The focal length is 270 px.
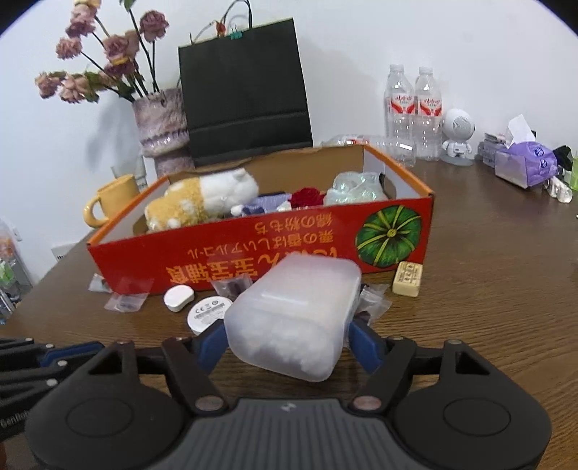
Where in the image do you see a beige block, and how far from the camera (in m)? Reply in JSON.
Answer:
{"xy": [408, 279], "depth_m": 0.206}

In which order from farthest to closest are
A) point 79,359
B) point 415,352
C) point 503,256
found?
point 503,256 → point 79,359 → point 415,352

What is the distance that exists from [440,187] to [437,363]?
16.06 inches

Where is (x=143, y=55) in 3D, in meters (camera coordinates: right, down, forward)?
(-0.357, -0.502, 0.439)

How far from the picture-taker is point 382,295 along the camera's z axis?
0.209 m

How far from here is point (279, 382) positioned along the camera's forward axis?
0.159 metres

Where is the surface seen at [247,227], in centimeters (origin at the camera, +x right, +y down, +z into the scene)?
(-3.3, -2.6, 20.6)

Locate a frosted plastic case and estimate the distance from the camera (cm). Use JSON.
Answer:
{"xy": [296, 318], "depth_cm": 12.3}

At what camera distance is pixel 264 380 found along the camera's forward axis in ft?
0.532

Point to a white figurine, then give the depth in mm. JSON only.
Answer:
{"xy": [458, 139], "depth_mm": 484}

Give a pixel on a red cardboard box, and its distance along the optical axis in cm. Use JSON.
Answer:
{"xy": [231, 253], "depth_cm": 22.1}

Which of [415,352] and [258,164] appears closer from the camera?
[415,352]

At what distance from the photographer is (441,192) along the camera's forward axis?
14.78 inches

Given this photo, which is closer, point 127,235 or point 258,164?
point 127,235

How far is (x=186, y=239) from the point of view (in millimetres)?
213

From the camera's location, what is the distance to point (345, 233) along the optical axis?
210mm

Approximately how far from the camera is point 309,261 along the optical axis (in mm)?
175

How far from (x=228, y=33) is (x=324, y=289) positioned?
1.912ft

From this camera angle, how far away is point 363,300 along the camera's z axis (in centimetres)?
20.5

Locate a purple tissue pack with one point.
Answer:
(524, 163)

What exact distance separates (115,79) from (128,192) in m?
0.289

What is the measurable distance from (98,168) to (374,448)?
966mm
